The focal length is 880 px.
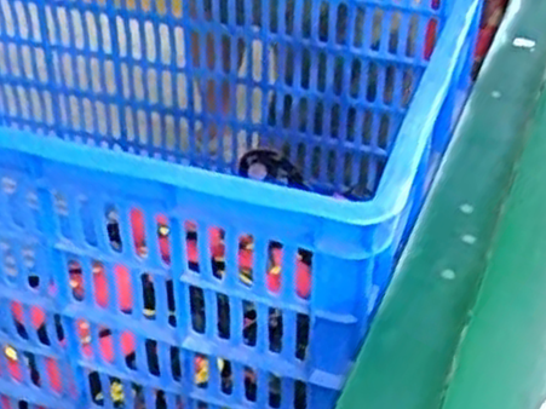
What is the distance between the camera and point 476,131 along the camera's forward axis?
0.680m

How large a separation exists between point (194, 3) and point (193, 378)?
1.555 feet

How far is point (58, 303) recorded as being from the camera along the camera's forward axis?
645 mm

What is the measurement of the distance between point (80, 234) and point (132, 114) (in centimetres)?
49.9

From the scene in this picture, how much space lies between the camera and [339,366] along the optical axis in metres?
0.588

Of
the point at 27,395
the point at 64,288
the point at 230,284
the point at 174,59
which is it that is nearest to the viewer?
the point at 230,284

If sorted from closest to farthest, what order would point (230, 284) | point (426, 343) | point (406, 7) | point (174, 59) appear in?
point (426, 343)
point (230, 284)
point (406, 7)
point (174, 59)

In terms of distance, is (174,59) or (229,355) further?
(174,59)

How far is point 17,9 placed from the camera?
103.7 cm

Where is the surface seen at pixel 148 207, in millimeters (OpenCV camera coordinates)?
(-79, 2, 550)

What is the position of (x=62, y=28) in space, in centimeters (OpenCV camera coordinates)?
(-25.0, -20.9, 104.1)

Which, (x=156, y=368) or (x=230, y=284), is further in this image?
(x=156, y=368)

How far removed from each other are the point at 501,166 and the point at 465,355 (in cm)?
19.5

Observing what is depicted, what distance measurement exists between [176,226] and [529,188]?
0.818 ft

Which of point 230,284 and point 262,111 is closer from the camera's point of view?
point 230,284

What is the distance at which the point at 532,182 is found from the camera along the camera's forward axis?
2.052 ft

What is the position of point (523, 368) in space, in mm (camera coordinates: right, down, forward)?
(138, 91, 488)

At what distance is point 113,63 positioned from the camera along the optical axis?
1047 millimetres

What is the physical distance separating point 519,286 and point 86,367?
1.120 feet

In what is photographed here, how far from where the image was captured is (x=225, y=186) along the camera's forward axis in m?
0.510

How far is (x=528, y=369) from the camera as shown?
0.487 meters

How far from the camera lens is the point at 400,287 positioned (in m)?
0.541

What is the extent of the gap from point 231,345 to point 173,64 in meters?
0.492
